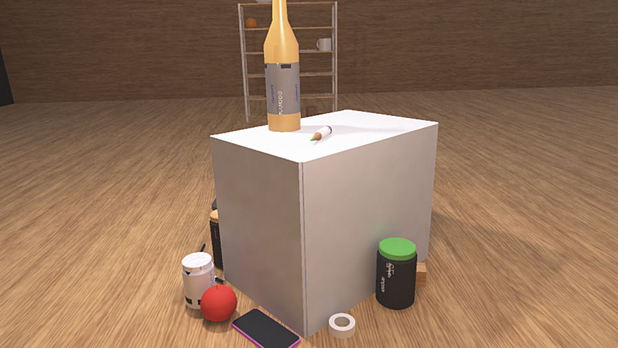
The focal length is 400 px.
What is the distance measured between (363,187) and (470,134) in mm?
1812

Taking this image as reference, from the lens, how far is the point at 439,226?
4.095ft

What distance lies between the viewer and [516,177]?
165.4 centimetres

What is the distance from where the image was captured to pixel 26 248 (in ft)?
3.844

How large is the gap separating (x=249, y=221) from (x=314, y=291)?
197 millimetres

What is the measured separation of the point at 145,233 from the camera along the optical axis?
124.8 cm

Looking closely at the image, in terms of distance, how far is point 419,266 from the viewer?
955 millimetres

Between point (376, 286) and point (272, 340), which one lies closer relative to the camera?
point (272, 340)

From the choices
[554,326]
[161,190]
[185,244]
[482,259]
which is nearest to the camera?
[554,326]

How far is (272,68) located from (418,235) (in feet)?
1.768

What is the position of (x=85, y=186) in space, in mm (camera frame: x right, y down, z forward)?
(-928, 53, 1668)

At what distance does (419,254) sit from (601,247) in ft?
1.710

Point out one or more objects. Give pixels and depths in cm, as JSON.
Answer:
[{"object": "phone", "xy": [265, 331], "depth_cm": 80.2}, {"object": "jar", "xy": [196, 277], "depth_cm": 85.3}, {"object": "marker", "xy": [321, 133], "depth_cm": 81.5}]

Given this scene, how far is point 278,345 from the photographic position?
0.763 metres

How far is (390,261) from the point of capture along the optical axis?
83.3 centimetres

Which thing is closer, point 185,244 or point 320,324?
point 320,324

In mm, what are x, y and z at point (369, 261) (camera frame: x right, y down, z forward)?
(133, 192, 883)

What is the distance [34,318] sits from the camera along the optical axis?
0.868 meters
